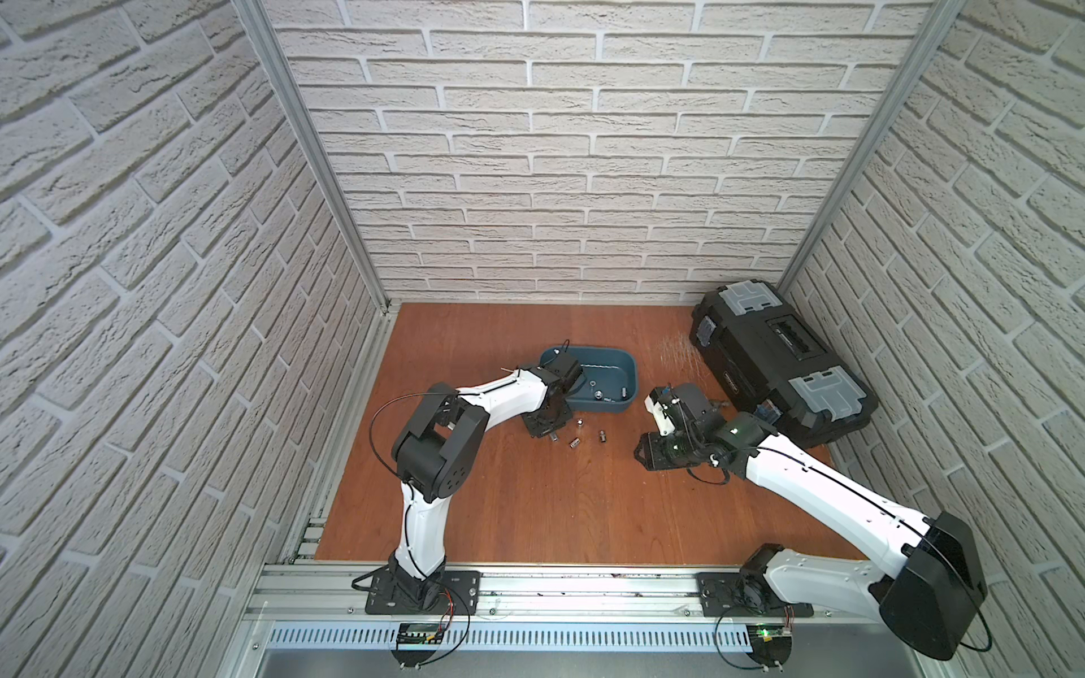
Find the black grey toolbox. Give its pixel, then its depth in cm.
(750, 334), 94.5 cm
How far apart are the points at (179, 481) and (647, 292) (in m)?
1.10
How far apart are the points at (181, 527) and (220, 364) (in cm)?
24.6
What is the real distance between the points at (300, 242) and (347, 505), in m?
0.57
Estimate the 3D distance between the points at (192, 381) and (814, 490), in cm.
86.7
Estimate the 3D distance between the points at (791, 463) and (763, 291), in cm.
61.4
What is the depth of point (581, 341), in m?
1.15
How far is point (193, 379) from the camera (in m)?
0.61
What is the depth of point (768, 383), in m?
0.86
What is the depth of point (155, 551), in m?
0.56
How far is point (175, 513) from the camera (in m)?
0.59
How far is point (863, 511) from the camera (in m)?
0.46
